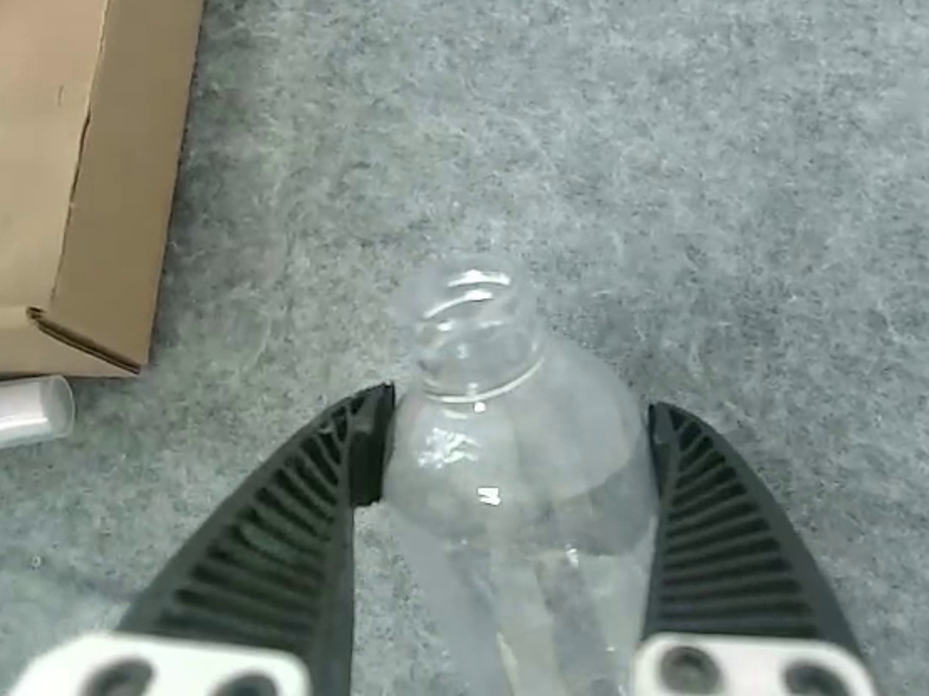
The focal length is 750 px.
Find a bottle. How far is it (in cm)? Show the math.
Pixel: (518, 490)
Opposite edges: (386, 476), (651, 476)
Span in pixels = 651 − 386 = 265 px
True span ≈ 4.3 cm
Distance = focal length × true span ÷ span in pixels = 750 × 4.3 ÷ 265 = 12.2 cm
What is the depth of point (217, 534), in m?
0.095
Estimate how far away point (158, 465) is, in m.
0.214
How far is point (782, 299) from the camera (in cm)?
22.8
